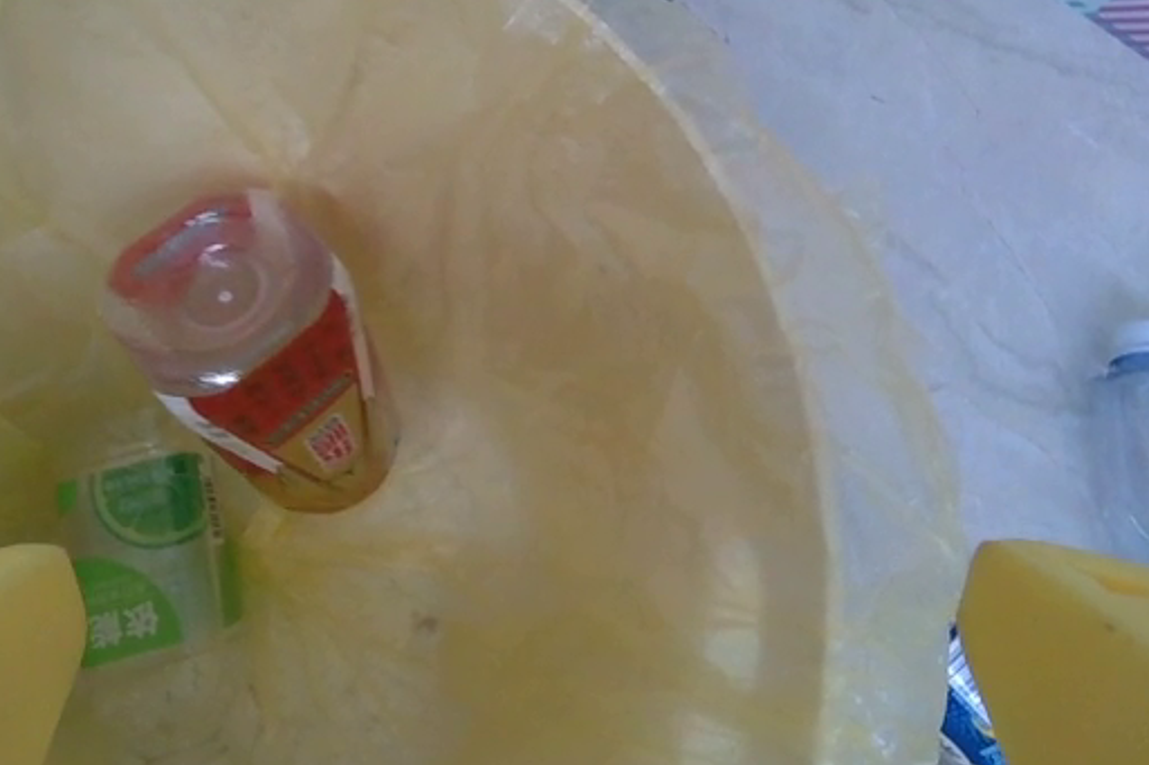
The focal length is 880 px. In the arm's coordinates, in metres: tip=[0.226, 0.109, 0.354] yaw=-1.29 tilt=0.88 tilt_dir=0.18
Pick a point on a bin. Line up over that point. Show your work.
Bin: at (705, 279)
Spot straight below the gripper: (431, 632)
Gap right in the image ≈ 0.044 m
Gap up in the image ≈ 0.059 m
Image right, in the arm's axes = (cos(yaw), sin(yaw)) = (cos(-1.29), sin(-1.29)) = (0.277, -0.961)
Image up, in the arm's axes = (-sin(yaw), cos(yaw)) = (0.961, 0.277)
Move = gap right * image right + gap up * image up = 0.044 * (0.277, -0.961) + 0.059 * (0.961, 0.277) = (0.069, -0.026) m
Target = tip + move = (0.226, 0.109) + (0.069, -0.026) = (0.295, 0.083) m
Distance to move = sqrt(0.069^2 + (-0.026)^2) = 0.074 m
Lined up before the move (within 0.02 m)? 0.074 >= 0.02, so no
